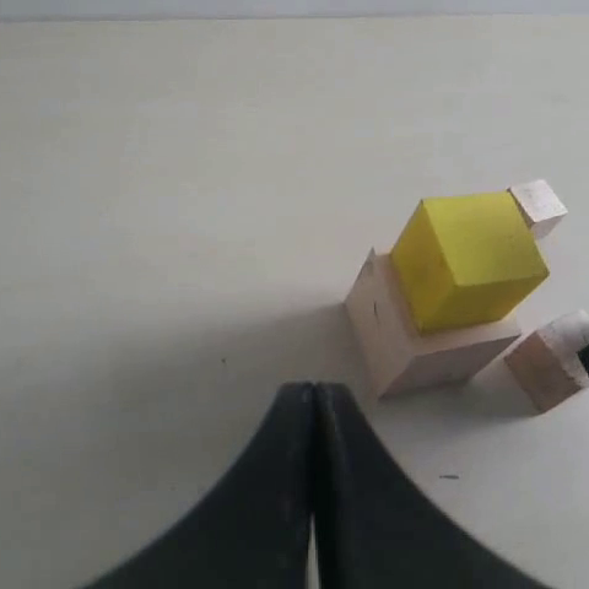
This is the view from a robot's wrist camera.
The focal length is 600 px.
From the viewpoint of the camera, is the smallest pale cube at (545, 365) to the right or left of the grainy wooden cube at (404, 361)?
Right.

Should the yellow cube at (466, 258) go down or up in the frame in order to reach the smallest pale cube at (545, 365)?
Down.

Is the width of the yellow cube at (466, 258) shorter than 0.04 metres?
No.

